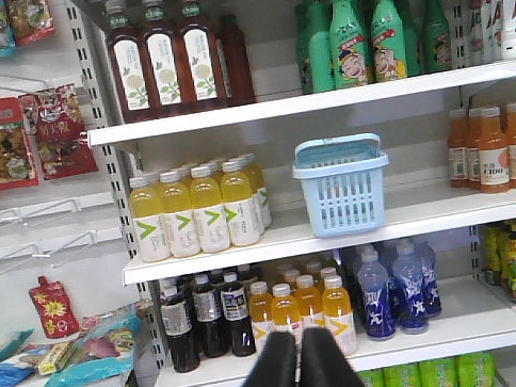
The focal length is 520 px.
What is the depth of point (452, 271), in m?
1.54
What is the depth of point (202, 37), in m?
1.06
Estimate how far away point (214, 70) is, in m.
1.09
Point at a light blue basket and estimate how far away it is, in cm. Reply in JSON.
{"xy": [337, 170], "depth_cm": 103.6}
